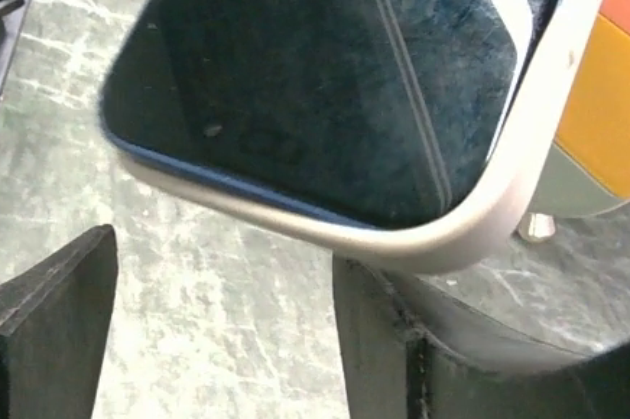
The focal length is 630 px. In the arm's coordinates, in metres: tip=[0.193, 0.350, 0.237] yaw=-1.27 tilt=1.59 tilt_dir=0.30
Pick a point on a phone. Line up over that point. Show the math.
Phone: at (325, 58)
Spot straight below the gripper: (225, 243)
Offset right in the picture ≈ 0.009 m
Offset up in the picture ≈ -0.012 m, ignoring height (the point only appears above the landing spot because of the viewpoint)
Picture right, in the arm's axes = (cos(yaw), sin(yaw)) = (cos(-1.27), sin(-1.27)) = (0.296, -0.955)
Picture up, in the arm's axes = (-sin(yaw), cos(yaw)) = (0.955, 0.296)
Move = offset right × picture right + offset up × picture up = 0.009 × (0.296, -0.955) + (-0.012) × (0.955, 0.296) = (-0.009, -0.012) m
Target = tip + move = (0.193, 0.350) + (-0.009, -0.012) = (0.184, 0.338) m
Length of the move = √((-0.009)² + (-0.012)²) = 0.015 m
Already lined up (within 0.02 m)? 0.015 < 0.02, so yes
